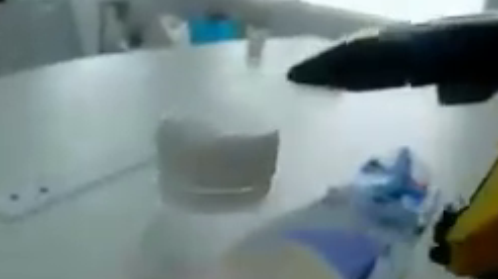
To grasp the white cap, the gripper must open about 1.7 cm.
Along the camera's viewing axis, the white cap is 10.5 cm out.
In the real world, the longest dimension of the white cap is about 3.1 cm.
